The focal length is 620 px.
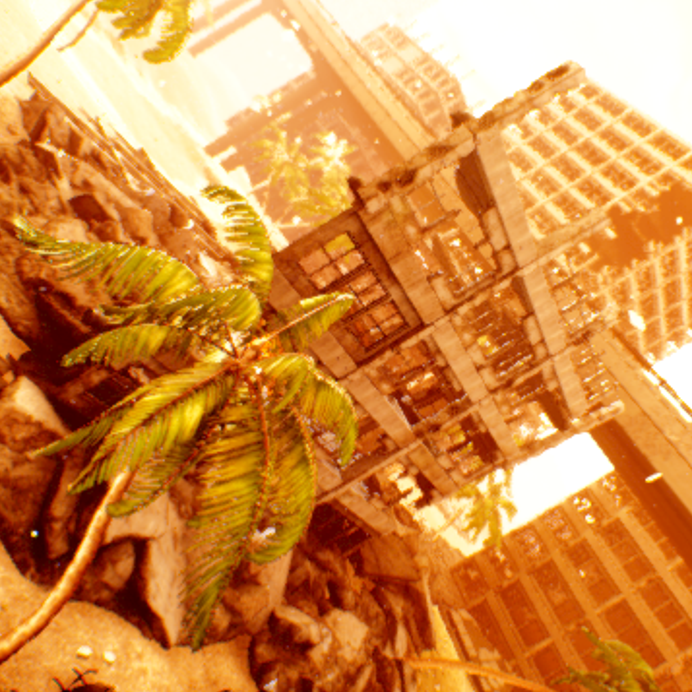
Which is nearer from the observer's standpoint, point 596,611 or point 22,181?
point 22,181

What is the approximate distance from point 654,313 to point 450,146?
62004mm

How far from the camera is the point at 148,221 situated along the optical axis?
28207mm

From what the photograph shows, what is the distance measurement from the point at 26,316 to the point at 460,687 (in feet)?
101

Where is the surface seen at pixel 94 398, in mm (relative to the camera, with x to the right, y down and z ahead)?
(-6097, 1221, 16123)

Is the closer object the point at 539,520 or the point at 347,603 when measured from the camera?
the point at 347,603

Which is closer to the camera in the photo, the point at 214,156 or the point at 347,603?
the point at 347,603

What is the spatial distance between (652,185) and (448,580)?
140 feet

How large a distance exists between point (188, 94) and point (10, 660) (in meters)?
79.4

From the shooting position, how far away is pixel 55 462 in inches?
589

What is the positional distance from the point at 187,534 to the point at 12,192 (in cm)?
1198

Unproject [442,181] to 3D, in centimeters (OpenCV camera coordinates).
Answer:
(810, -1363, 4962)

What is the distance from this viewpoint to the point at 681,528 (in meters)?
33.3

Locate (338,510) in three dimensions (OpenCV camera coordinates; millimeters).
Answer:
(-164, 6109, 23816)

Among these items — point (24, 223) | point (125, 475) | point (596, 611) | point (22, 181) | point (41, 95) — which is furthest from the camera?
point (596, 611)

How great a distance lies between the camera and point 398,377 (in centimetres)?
3105

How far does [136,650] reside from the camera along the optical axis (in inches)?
575

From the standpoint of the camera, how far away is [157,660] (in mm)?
15083

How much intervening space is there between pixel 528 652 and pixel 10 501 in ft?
136

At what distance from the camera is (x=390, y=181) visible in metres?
14.3

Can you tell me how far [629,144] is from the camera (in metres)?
62.8

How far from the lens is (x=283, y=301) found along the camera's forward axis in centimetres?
1566

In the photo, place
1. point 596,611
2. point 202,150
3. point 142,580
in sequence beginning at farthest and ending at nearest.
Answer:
point 202,150
point 596,611
point 142,580
